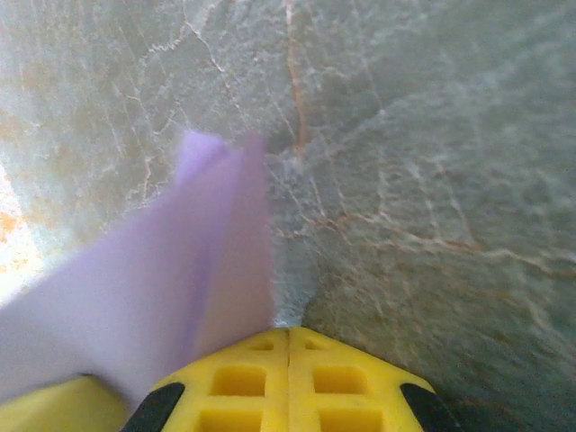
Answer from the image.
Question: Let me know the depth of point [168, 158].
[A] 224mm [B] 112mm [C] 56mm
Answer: [B] 112mm

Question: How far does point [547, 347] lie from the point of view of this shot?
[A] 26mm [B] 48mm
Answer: [B] 48mm

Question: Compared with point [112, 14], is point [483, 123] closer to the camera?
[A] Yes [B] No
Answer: [A] Yes

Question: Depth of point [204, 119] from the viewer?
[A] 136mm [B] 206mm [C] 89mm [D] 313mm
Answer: [C] 89mm

